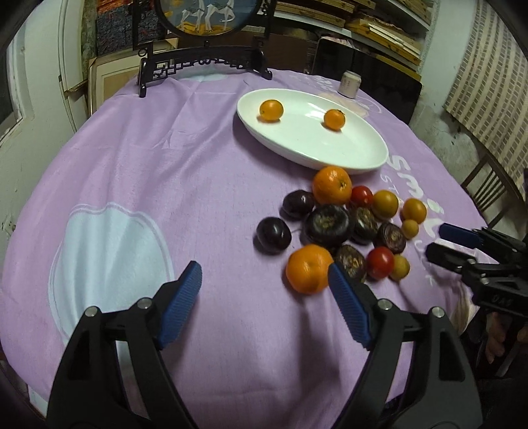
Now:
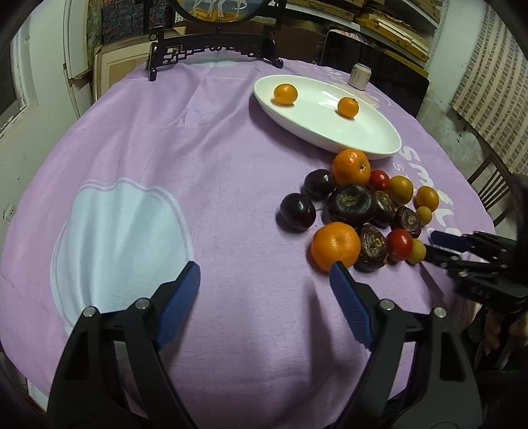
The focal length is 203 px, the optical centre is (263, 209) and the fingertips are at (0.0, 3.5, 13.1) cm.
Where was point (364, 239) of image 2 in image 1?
[340, 261]
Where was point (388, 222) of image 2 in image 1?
[370, 239]
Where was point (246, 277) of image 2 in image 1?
[223, 298]
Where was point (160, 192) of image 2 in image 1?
[143, 218]
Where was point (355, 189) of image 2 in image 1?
[333, 209]
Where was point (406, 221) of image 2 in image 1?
[388, 238]
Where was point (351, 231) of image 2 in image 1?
[325, 254]
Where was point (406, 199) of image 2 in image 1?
[390, 214]
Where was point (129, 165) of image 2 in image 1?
[117, 189]
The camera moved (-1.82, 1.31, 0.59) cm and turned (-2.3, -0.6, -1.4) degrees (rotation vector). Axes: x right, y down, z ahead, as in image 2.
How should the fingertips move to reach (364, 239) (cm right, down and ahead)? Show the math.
Match in image 1: (340, 261)
Lens distortion: too large to triangulate
Depth ≈ 15.4 cm
Right of the camera ≈ 8.4 cm
Down from the camera ≈ 2.5 cm
From the fingertips = (right, down, depth) − fingertips = (8.4, 2.5, 15.4) − (0.0, 3.5, 13.1) = (8.4, -1.0, 2.3) cm
Between the fingers? no
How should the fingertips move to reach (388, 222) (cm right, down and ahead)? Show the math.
Match in image 1: (370, 239)
Lens distortion: too large to triangulate
Depth ≈ 18.0 cm
Right of the camera ≈ 12.8 cm
Down from the camera ≈ 1.4 cm
From the fingertips = (right, down, depth) − fingertips = (12.8, 1.4, 18.0) − (0.0, 3.5, 13.1) = (12.8, -2.1, 4.9) cm
Between the fingers? no
